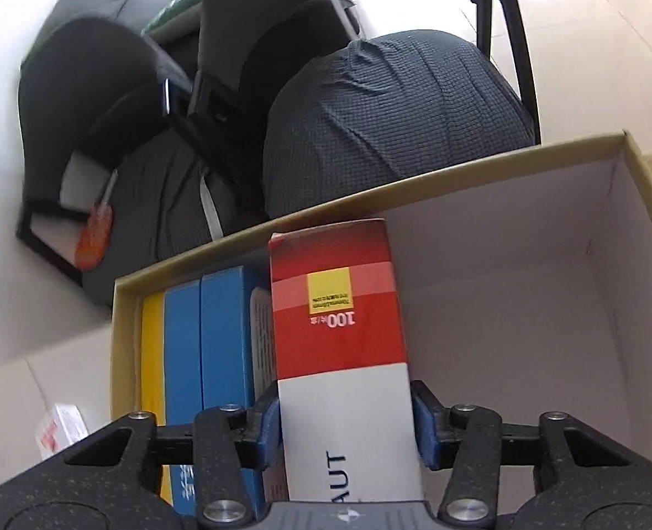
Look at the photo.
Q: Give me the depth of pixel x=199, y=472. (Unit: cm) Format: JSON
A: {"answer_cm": 6.7}
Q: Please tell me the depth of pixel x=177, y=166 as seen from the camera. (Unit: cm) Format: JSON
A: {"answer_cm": 86.0}
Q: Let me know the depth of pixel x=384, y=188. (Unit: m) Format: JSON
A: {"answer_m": 0.146}
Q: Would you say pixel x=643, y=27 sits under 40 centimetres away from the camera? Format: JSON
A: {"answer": false}
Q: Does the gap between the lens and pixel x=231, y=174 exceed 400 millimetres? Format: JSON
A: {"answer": true}
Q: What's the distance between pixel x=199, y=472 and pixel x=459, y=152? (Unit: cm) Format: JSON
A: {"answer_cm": 61.2}
